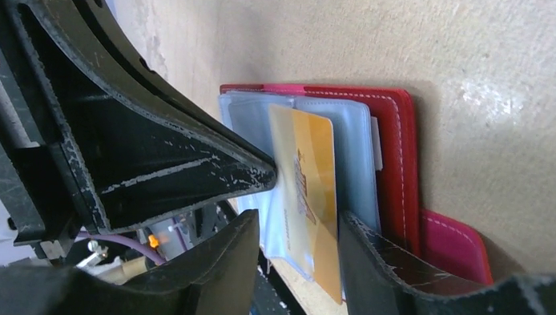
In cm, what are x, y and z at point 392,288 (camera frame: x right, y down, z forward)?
(2.1, 2.4, 6.2)

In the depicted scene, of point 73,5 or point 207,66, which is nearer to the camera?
point 73,5

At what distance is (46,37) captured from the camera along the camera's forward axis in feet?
0.404

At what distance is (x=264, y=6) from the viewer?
0.169 m

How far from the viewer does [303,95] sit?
150mm

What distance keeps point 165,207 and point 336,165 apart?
8.6cm

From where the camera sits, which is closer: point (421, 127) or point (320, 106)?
point (421, 127)

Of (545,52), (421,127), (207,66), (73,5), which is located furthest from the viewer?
(207,66)

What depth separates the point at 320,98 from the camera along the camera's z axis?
13.8 centimetres

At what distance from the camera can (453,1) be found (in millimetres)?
88

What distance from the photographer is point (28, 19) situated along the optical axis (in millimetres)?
116

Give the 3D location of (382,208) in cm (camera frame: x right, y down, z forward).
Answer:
(3.8, 1.9, 12.3)

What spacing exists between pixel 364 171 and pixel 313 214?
0.042 metres

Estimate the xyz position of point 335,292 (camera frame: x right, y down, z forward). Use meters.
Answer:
(0.026, 0.062, 0.157)

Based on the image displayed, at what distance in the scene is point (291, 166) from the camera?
0.533 ft

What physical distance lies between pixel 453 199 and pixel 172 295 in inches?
3.42

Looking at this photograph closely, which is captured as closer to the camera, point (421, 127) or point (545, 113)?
point (545, 113)

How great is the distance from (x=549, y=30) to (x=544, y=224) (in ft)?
0.151

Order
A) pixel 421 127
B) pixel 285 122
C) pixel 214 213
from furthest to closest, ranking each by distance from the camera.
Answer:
pixel 214 213, pixel 285 122, pixel 421 127

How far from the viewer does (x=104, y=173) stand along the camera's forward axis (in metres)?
0.154

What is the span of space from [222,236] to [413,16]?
0.087 metres

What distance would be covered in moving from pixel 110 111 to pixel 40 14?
0.139 ft

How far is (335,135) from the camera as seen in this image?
13.1 centimetres
